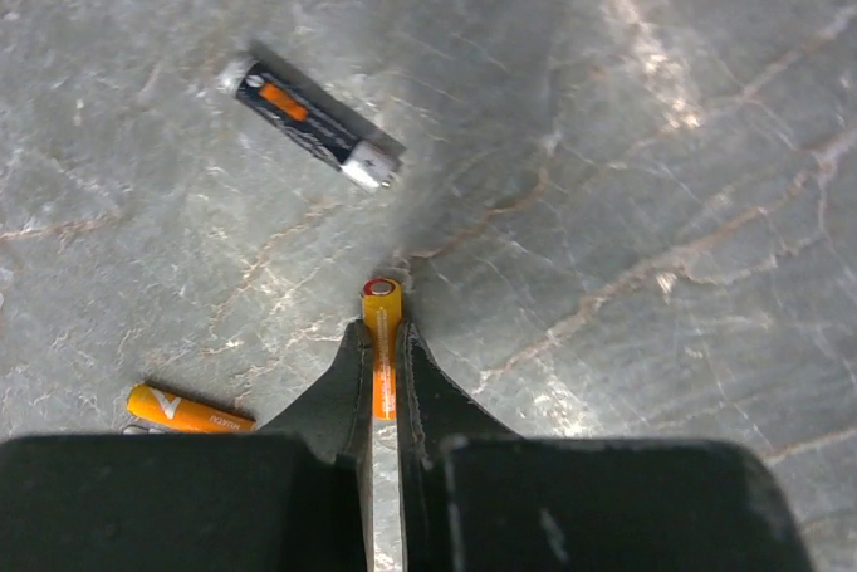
Of the pair the orange battery @ (157, 405) and the dark battery @ (249, 81), the one farther out is the orange battery.
A ruler laid along the dark battery @ (249, 81) would read about four centimetres.
The orange battery @ (157, 405) and the dark battery @ (249, 81) are twelve centimetres apart.
